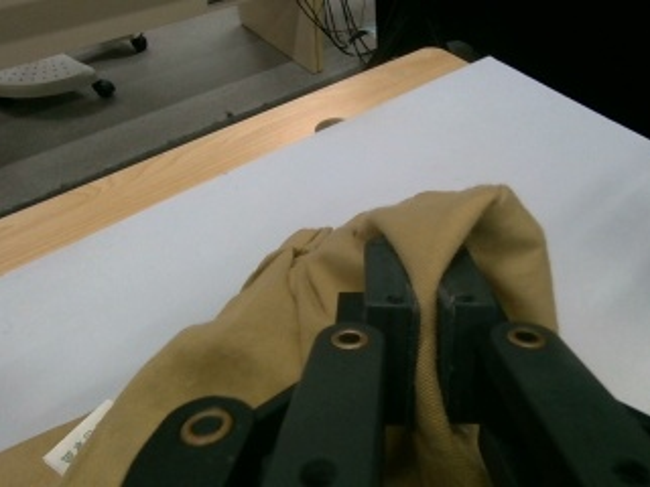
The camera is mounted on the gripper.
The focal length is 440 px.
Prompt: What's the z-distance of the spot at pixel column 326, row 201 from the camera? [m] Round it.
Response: 0.42 meters

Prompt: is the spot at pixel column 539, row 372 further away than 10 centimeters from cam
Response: no

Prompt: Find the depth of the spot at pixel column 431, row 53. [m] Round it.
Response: 0.63 meters

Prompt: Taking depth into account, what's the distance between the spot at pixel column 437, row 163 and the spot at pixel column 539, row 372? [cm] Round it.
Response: 41 centimeters

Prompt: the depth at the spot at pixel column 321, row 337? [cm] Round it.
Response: 7 centimeters

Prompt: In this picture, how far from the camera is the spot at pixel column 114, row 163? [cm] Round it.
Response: 143 centimeters

